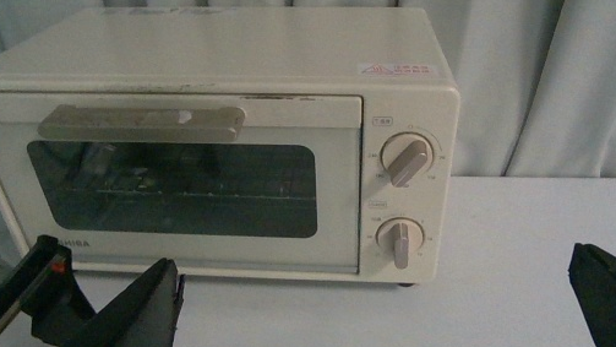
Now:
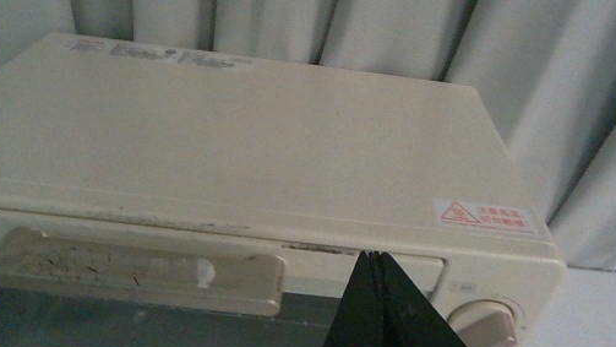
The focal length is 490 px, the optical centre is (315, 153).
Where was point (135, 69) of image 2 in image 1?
[146, 20]
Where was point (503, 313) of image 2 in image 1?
[419, 141]
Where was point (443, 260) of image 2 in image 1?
[361, 97]
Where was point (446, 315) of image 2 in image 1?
[378, 151]
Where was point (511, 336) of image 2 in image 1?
[423, 153]
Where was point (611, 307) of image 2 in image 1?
[592, 205]
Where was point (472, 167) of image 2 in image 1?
[399, 48]
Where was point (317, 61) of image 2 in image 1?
[291, 4]
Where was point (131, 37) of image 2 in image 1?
[145, 4]
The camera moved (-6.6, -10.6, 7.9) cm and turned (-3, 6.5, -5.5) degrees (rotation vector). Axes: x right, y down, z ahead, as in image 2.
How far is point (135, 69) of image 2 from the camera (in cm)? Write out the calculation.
Match in image 1: (146, 20)
Lens distortion: small
Without the rotation = (146, 20) rotated by (3, -6.5, 5.5) degrees = (93, -34)
Disparity in y = -34 - 69 = -103 px
Pixels from centre = -34 - 153 = -187 px
Depth = (focal length · move down - pixels from centre · move ahead) / disparity = (490 · (-10.6) - (-187) · 7.9) / (-103) = (-5194 - (-1477.3)) / (-103) = -3716.7 / (-103) = 36.1 cm
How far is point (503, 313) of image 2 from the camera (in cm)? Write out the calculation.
Match in image 1: (419, 141)
Lens distortion: small
Without the rotation = (419, 141) rotated by (3, -6.5, 5.5) degrees = (364, 123)
Disparity in y = 123 - 313 = -190 px
Pixels from centre = 123 - 153 = -30 px
Depth = (focal length · move down - pixels from centre · move ahead) / disparity = (490 · (-10.6) - (-30) · 7.9) / (-190) = (-5194 - (-237)) / (-190) = -4957 / (-190) = 26.1 cm
